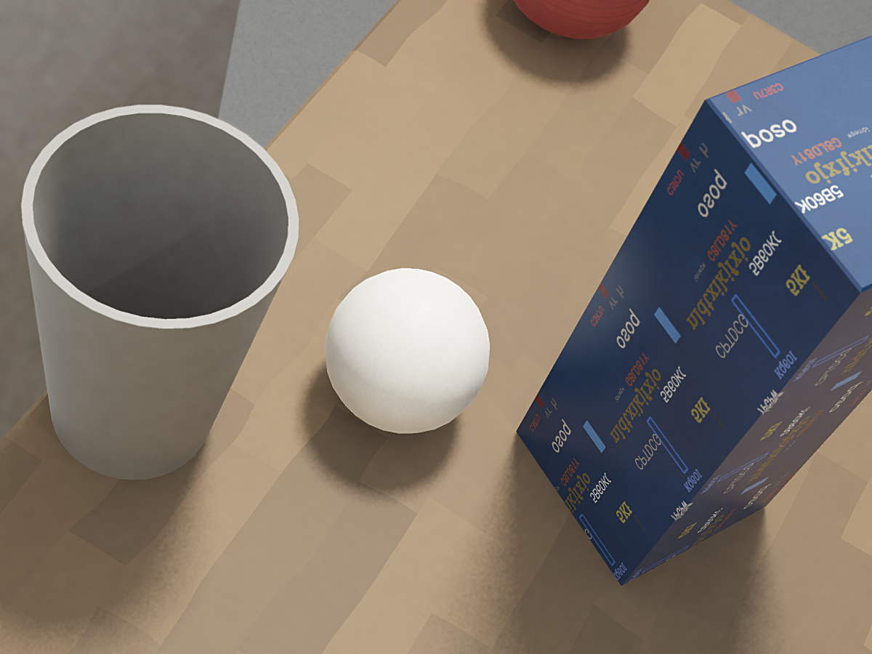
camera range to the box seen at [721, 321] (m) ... 0.458
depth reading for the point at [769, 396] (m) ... 0.452
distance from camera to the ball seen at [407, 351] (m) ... 0.529
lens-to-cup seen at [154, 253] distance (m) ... 0.526
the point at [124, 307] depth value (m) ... 0.546
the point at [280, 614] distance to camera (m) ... 0.525
